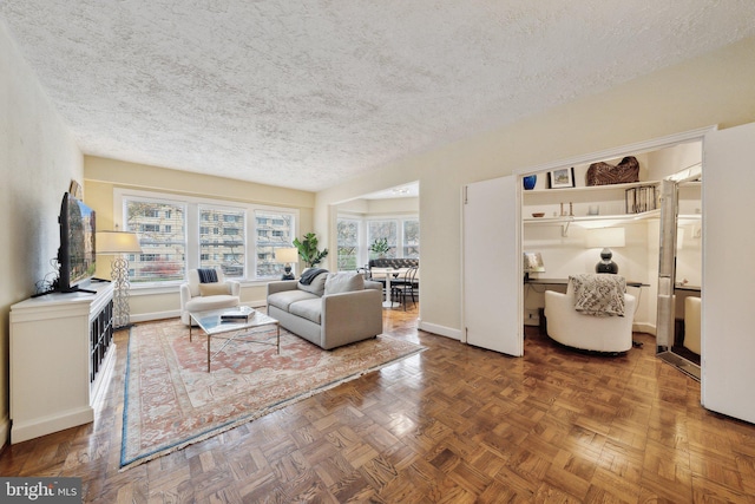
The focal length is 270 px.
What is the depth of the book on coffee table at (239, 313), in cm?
307.4
